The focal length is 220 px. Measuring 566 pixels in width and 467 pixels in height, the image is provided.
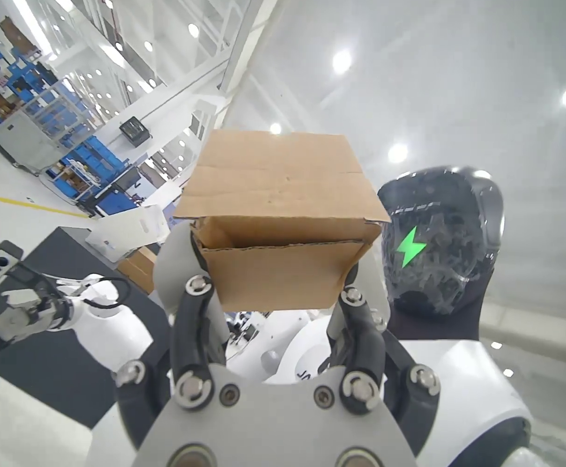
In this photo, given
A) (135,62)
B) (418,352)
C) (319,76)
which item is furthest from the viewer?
(135,62)

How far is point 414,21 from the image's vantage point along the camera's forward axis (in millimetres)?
3964

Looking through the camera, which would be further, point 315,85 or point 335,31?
point 315,85

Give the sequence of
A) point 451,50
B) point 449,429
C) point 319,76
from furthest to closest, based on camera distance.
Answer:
point 319,76
point 451,50
point 449,429

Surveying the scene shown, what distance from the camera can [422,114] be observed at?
194.49 inches

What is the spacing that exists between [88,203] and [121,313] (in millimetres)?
7440

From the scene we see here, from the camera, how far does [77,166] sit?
549.0 centimetres

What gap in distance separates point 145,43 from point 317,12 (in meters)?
6.217

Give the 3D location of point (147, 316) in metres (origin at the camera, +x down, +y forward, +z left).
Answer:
(0.412, 1.047, 0.674)

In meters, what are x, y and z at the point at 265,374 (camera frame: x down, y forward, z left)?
(0.307, 0.466, 0.039)

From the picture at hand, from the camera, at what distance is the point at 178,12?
725.0 cm

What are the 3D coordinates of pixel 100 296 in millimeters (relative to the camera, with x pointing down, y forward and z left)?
(123, 404, 357)

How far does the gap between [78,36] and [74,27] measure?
0.272 m

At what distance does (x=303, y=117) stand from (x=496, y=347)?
30.294 ft

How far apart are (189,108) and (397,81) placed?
647.5 cm

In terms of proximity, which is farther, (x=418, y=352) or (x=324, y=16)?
(x=324, y=16)

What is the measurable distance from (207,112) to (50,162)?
5.268 meters

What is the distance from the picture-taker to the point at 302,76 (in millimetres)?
6765

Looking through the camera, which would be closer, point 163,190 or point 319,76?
point 319,76

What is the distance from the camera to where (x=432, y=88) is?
4.451 m

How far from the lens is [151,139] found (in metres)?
6.936

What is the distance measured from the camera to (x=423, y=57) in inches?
167.16

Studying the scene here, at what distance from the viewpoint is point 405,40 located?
14.109 feet
